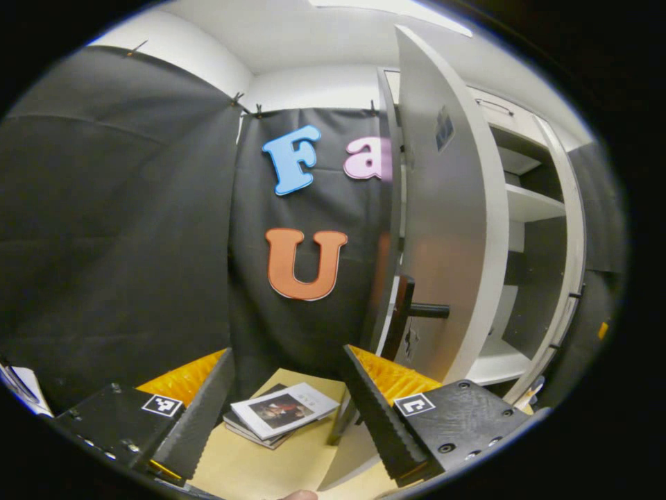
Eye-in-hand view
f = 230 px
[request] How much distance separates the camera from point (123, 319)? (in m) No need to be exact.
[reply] 0.40
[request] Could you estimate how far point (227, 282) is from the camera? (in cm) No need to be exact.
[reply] 87
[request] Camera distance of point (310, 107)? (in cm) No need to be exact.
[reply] 90
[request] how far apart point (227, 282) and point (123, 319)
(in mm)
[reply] 497
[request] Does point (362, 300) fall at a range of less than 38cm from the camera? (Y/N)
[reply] N
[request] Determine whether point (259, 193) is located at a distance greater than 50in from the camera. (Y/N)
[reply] N
